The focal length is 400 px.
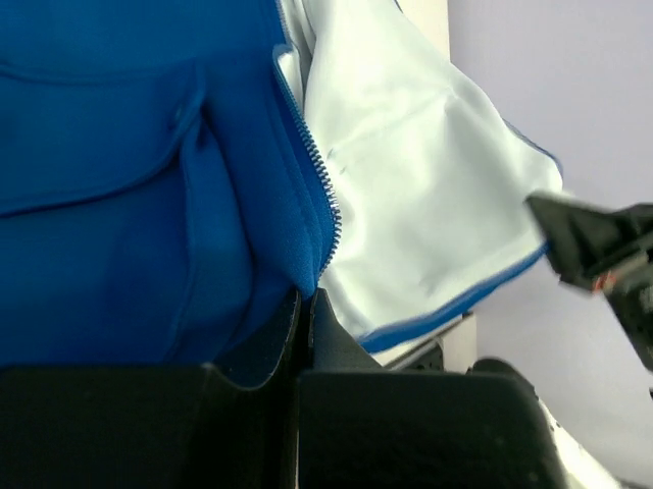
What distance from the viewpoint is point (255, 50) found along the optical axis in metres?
0.257

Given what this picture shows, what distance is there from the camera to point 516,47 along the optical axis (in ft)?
2.270

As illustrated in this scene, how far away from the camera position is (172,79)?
0.239 m

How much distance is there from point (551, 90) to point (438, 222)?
436 millimetres

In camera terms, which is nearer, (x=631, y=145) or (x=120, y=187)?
(x=120, y=187)

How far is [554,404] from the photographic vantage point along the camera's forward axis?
28.47 inches

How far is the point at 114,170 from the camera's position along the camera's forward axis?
21.9 centimetres

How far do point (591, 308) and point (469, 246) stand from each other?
41.6cm

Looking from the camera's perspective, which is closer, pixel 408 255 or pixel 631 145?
pixel 408 255

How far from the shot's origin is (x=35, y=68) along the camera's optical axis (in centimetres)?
20.4

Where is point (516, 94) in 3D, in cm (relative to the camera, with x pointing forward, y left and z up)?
(69.9, -33.9, 27.0)

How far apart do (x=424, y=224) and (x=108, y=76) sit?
307 mm

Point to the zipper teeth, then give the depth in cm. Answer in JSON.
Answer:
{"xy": [318, 168], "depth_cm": 17.0}

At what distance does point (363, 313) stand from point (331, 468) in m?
0.358

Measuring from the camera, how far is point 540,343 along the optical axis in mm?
724

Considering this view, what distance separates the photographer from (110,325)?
0.653ft

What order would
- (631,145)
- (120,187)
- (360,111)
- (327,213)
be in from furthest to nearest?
(631,145) > (360,111) > (120,187) > (327,213)

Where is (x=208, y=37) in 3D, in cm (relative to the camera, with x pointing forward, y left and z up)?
(24.8, 7.3, 13.2)
